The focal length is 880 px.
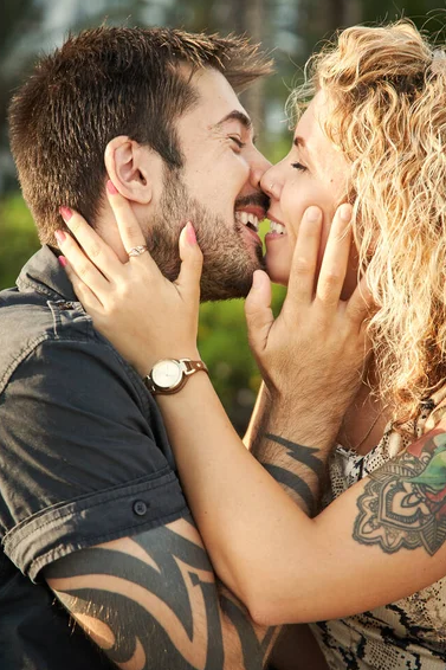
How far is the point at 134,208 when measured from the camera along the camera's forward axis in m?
3.33

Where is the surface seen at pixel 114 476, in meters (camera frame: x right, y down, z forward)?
(-0.31, 0.40, 2.51)

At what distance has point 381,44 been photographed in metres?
3.27

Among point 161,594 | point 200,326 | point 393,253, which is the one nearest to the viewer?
point 161,594

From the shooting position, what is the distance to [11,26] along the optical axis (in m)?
20.4

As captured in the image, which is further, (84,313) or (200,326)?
(200,326)

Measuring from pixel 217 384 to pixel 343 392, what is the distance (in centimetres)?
277

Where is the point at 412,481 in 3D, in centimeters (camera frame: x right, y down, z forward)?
(59, 45, 273)

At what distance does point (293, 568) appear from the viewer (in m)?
2.64

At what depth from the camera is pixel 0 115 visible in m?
19.7

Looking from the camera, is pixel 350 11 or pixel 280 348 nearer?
pixel 280 348

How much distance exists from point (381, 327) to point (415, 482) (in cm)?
72

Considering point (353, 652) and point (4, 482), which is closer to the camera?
point (4, 482)

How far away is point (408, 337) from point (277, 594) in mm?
1015

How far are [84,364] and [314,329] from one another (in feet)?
3.18

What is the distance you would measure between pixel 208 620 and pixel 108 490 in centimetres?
49

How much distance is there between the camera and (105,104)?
3.36m

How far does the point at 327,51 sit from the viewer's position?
149 inches

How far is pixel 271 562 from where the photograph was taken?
263 centimetres

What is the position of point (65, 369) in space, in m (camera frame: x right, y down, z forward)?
(-0.46, 0.10, 2.57)

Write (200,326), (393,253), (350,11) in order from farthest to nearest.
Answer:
(350,11), (200,326), (393,253)

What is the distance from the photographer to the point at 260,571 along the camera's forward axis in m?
2.62

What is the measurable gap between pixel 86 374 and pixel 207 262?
106cm
